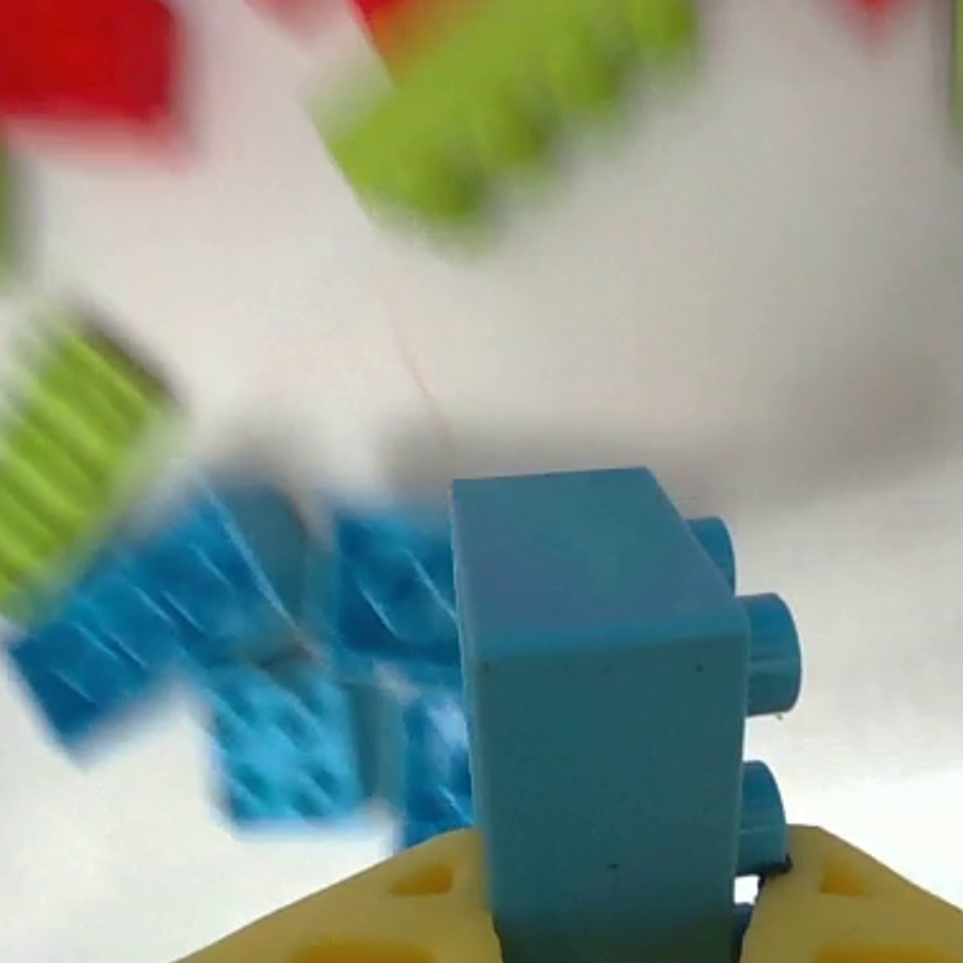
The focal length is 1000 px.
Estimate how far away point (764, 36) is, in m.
0.178
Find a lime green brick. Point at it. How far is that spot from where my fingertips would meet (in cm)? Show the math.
Where the fingertips would meet: pixel (625, 896), depth ~ 9.4 cm
Lime green brick: pixel (541, 46), depth ~ 15.7 cm
Ahead = object depth - fingertip depth = 15.7 - 9.4 = 6.3 cm
Right of the fingertips ~ -1.2 cm
Down from the fingertips ~ -11.2 cm
Distance = sqrt(ahead**2 + right**2 + down**2) = sqrt(6.3**2 + (-1.2)**2 + (-11.2)**2) = 12.9 cm
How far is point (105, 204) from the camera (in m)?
0.213
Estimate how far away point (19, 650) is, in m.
0.205
